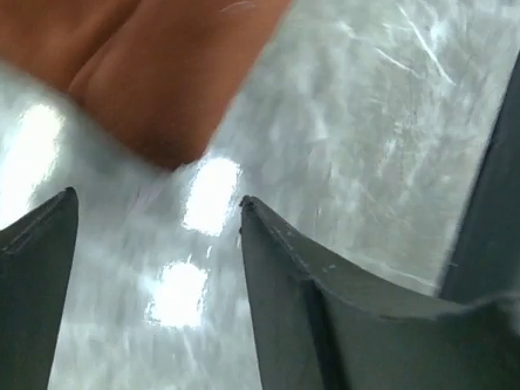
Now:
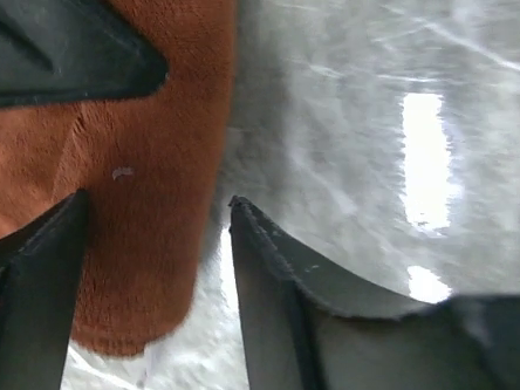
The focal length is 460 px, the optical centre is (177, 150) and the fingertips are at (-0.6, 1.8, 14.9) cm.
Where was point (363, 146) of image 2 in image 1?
[348, 93]
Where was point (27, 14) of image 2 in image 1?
out of view
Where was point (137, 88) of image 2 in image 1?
out of view
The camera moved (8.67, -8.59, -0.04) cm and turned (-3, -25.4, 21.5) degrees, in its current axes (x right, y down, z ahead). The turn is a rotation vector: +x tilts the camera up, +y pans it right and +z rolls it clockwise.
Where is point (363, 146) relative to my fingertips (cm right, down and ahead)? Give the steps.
Match in image 1: (348, 93)
Lens distortion: small
Without the rotation = (348, 93) rotated by (3, 25.4, -21.5) degrees = (592, -79)
Disparity in x = 592 - 363 = 229 px
Pixels from centre = 592 - 177 = 415 px
Depth = (focal length * move right - pixels from centre * move ahead) / disparity = (460 * 8.67 - 415 * (-0.04)) / 229 = (3988.2 - (-16.6)) / 229 = 4004.8 / 229 = 17.5 cm
Right of the camera = (x - centre x) * depth / focal length = (363 - 177) * 17.5 / 460 = 7.1 cm
Down from the camera = (y - centre y) * depth / focal length = (146 - 150) * 17.5 / 460 = -0.2 cm
From the fingertips = (right, down, depth) - fingertips = (7.1, -0.2, 17.5) - (-0.6, 1.8, 14.9) = (7.7, -2.0, 2.6) cm
Is that point where the fingertips would close? no
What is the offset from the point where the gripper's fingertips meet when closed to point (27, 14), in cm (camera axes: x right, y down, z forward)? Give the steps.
Match in image 1: out of view, so can't triangulate
Estimated depth: about 13.0 cm
Right of the camera = (x - centre x) * depth / focal length = (27 - 177) * 13.0 / 460 = -4.2 cm
Down from the camera = (y - centre y) * depth / focal length = (14 - 150) * 13.0 / 460 = -3.8 cm
From the fingertips = (right, down, depth) - fingertips = (-4.2, -3.8, 13.0) - (-0.6, 1.8, 14.9) = (-3.6, -5.6, -1.9) cm
Is that point where the fingertips would close? no
